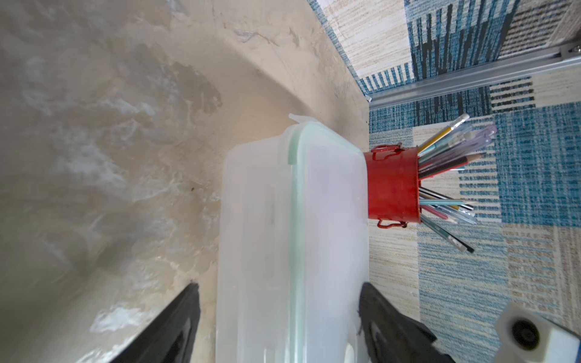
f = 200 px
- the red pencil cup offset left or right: 5.4 inches right.
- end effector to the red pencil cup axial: 6.6 inches.
